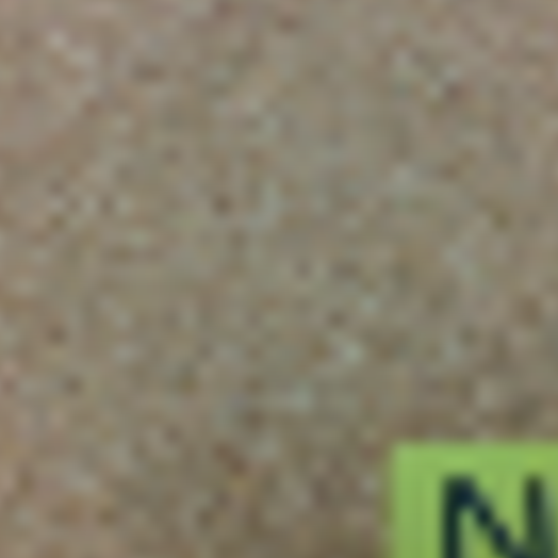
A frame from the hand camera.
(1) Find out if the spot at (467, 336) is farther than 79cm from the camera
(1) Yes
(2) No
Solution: (2) No
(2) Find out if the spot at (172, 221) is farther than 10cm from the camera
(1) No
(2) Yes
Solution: (2) Yes
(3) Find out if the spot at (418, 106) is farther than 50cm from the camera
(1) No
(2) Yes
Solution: (1) No
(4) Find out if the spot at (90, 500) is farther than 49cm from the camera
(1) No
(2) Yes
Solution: (1) No
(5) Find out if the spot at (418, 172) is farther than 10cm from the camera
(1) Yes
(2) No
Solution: (1) Yes
